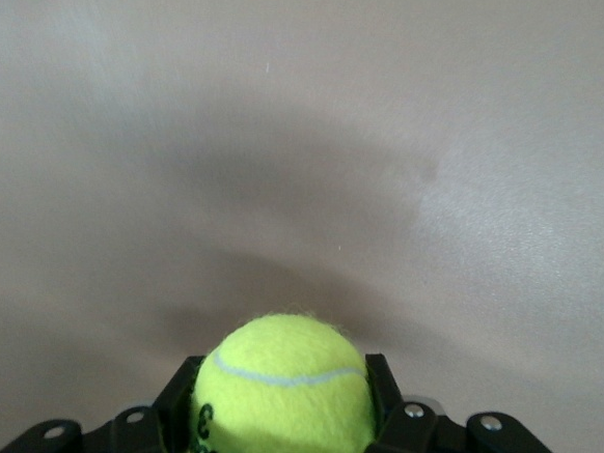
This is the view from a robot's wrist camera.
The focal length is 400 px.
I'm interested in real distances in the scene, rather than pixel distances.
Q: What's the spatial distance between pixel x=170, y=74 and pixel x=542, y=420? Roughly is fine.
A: 252 millimetres
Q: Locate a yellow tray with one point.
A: I can't see the yellow tray here.
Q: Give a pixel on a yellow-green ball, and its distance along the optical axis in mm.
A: x=282, y=395, 109 millimetres
